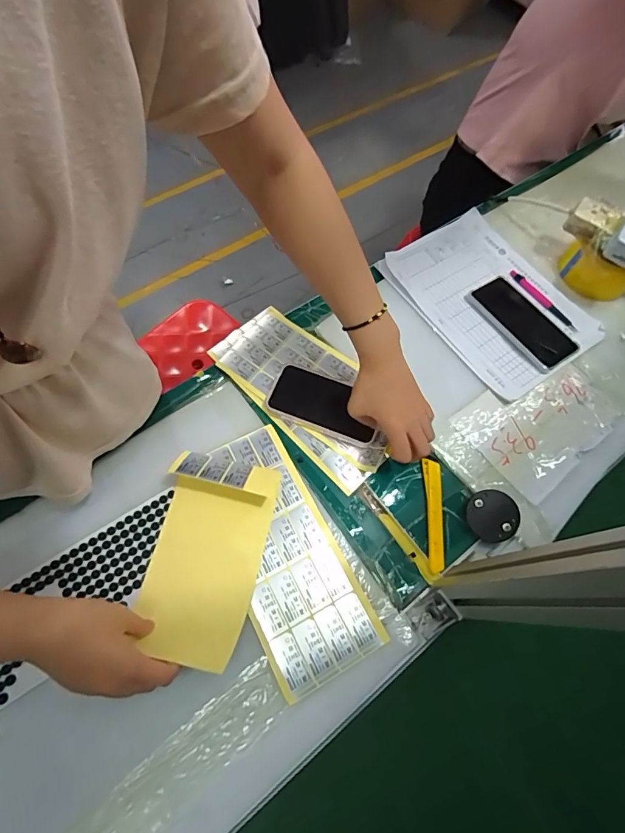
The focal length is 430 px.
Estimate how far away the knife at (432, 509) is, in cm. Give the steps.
Edges: (430, 458), (438, 575)
True span parallel to the image plane: about 14.1 cm
Apparent span = sqrt((438 - 430)^2 + (575 - 458)^2) = 117 px
Distance from the camera = focal length * true span / apparent span = 430 * 14.1 / 117 = 51.8 cm
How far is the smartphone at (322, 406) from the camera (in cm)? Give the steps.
Edges: (271, 390), (377, 434)
True span parallel to the image plane: about 15.1 cm
Apparent span = sqrt((377 - 271)^2 + (434 - 390)^2) = 115 px
Distance from the camera = focal length * true span / apparent span = 430 * 15.1 / 115 = 56.5 cm
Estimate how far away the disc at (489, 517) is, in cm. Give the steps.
Edges: (465, 517), (520, 517)
True span parallel to the image plane: about 6.5 cm
Apparent span = 520 - 465 = 55 px
Distance from the camera = focal length * true span / apparent span = 430 * 6.5 / 55 = 50.8 cm
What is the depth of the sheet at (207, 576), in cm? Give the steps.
Edges: (235, 460), (177, 665)
True span parallel to the image plane: about 23.1 cm
Apparent span = sqrt((235 - 177)^2 + (665 - 460)^2) = 213 px
Distance from the camera = focal length * true span / apparent span = 430 * 23.1 / 213 = 46.6 cm
